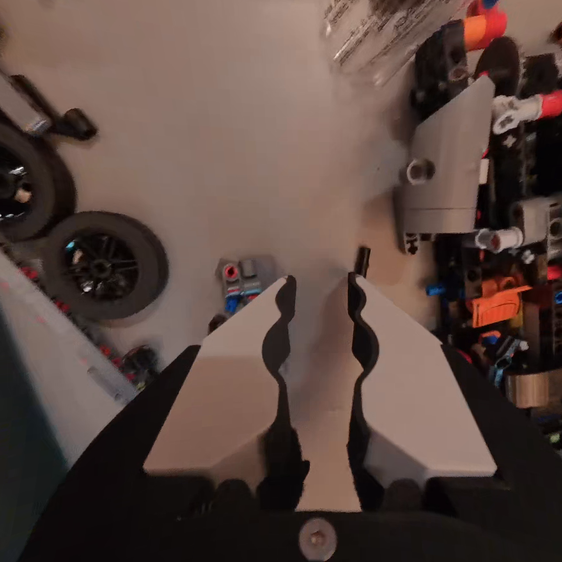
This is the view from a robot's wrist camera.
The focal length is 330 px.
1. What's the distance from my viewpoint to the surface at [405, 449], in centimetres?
about 6.1 cm
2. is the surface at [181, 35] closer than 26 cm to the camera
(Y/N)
Y
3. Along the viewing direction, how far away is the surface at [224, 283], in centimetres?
about 14.5 cm
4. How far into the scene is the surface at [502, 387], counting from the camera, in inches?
about 5.1 in
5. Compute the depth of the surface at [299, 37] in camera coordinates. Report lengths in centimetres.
about 14.2 cm
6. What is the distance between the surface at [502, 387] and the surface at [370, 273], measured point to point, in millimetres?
about 78 mm
